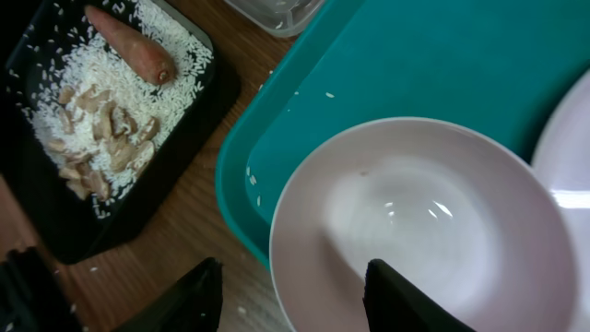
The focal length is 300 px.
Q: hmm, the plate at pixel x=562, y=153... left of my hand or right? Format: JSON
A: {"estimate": "right"}
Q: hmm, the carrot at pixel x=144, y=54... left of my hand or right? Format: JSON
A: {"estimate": "left"}
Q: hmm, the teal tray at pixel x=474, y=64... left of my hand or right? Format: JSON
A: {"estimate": "right"}
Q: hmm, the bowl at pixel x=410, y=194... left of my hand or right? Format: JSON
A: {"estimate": "right"}
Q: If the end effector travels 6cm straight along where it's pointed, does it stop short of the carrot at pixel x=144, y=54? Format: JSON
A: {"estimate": true}
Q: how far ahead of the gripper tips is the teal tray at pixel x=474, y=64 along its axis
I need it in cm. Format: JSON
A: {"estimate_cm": 10.1}
